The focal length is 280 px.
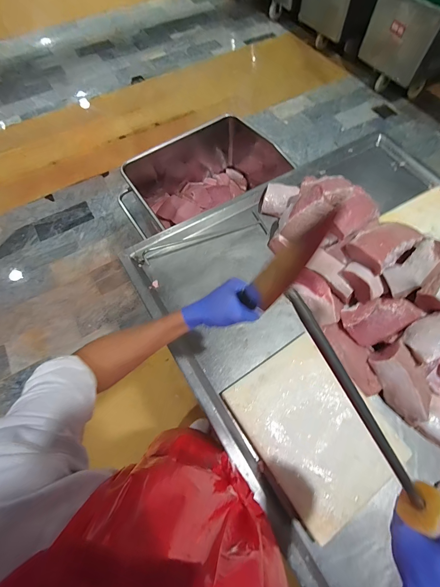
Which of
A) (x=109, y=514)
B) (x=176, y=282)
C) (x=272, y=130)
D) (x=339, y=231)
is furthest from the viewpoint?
(x=272, y=130)

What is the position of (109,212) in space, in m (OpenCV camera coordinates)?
(-0.752, -0.551, 1.915)

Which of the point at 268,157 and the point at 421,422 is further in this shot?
the point at 268,157

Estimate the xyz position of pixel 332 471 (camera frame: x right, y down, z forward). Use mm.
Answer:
(248, 394, 624)

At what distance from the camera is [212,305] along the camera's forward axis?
1.573 ft

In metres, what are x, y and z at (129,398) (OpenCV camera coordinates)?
(-0.424, 0.490, 1.321)

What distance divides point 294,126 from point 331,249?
75.06 inches

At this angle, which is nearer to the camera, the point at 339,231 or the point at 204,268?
the point at 339,231

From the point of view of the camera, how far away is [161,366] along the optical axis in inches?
54.92

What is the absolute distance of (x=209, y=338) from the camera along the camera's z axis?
0.777m

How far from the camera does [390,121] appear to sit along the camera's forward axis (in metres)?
2.183

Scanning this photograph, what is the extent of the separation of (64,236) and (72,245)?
0.094 meters

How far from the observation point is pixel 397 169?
40.54 inches

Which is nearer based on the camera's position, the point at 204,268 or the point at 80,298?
the point at 204,268

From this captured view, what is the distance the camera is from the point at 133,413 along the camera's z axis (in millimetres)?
1299

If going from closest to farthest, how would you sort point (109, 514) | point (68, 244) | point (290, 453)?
point (109, 514)
point (290, 453)
point (68, 244)

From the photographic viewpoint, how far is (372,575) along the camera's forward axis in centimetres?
54.9

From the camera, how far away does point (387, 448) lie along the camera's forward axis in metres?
0.288

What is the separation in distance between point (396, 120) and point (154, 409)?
2653 mm

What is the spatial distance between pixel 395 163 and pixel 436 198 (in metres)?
0.197

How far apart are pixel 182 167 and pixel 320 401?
1383 millimetres

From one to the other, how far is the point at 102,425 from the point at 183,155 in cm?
139.4

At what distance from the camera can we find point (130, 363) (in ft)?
1.508
